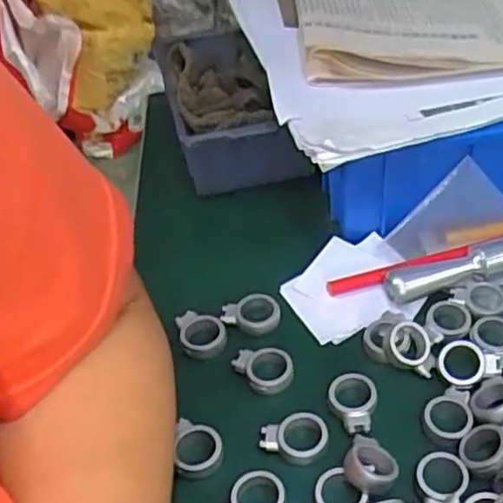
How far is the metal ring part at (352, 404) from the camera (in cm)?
35.5
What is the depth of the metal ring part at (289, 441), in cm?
34.2
